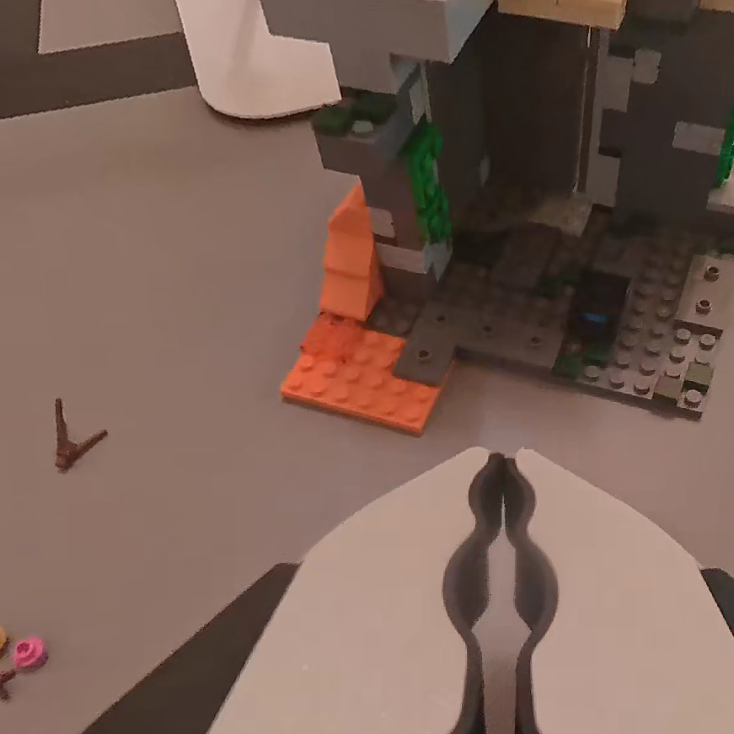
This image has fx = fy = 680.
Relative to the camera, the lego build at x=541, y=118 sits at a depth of 0.25m.
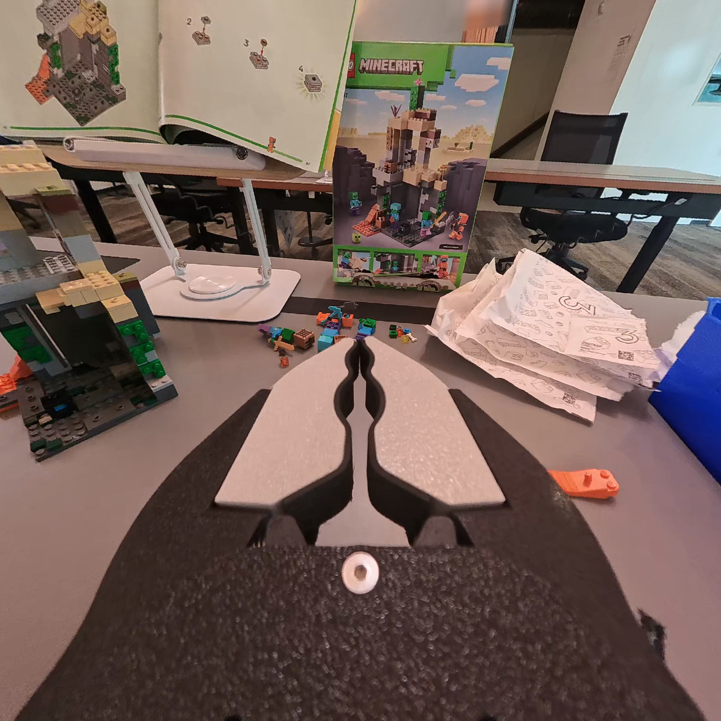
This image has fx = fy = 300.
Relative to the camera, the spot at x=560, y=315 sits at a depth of 0.34m.
